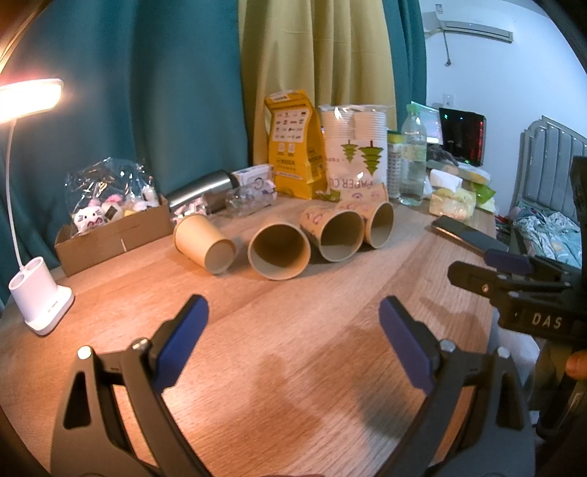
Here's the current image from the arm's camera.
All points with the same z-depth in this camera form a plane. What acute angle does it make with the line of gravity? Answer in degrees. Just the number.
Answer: 29
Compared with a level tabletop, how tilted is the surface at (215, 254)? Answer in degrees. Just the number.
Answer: 86
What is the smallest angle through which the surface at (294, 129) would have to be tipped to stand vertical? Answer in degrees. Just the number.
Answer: 15
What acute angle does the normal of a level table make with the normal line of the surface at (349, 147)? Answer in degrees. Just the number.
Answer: 85
